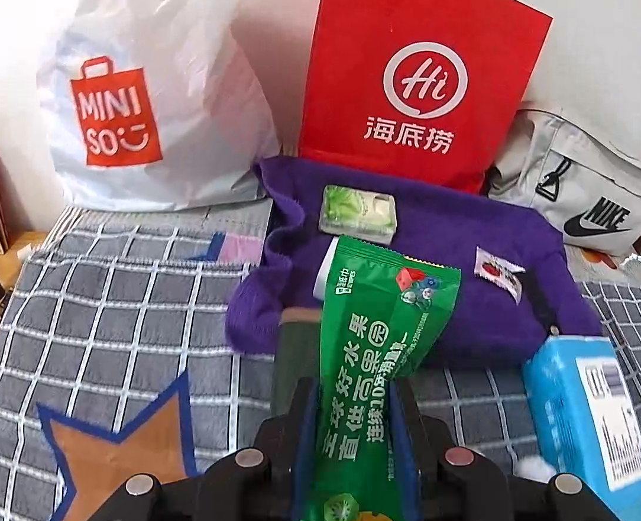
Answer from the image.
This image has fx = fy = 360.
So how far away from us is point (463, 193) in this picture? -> 15.9 inches.
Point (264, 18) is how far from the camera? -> Roughly 14.2 inches from the viewpoint.
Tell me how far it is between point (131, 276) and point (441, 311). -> The distance is about 11.0 inches.
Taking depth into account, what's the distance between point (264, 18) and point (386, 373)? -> Straight line: 16.6 inches.
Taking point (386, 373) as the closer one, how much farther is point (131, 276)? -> About 7.5 inches further away.
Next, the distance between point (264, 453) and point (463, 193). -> Looks like 15.7 inches.
